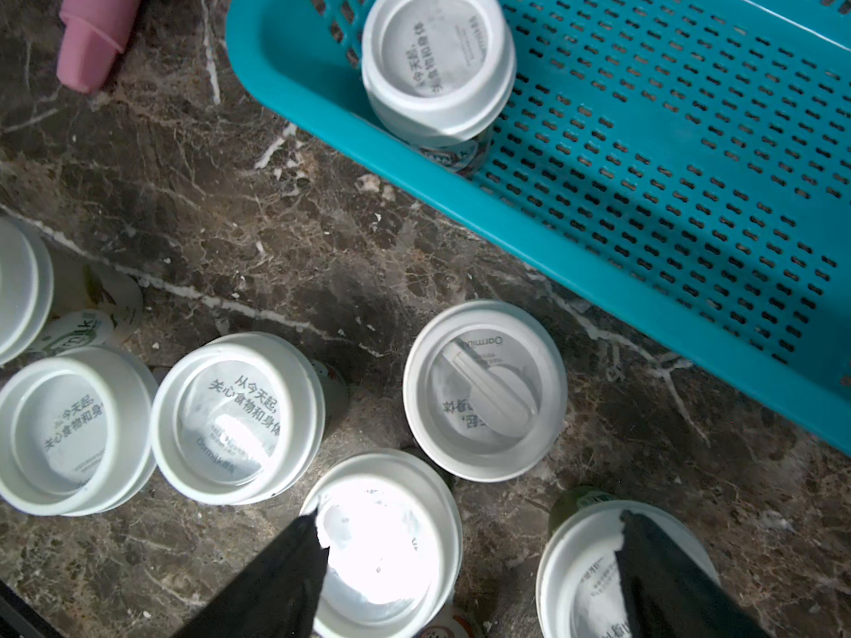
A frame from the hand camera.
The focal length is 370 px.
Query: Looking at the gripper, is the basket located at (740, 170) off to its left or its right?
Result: right
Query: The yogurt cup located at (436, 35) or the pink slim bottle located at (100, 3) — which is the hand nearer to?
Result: yogurt cup
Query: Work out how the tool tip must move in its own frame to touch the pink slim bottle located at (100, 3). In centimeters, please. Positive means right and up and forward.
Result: -24.1, 15.2, 23.6
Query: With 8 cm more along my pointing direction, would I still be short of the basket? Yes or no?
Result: Yes
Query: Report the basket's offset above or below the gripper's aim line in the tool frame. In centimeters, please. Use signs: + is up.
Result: 6.3
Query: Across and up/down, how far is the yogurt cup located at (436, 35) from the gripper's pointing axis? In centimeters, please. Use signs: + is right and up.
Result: -1.6, 12.1
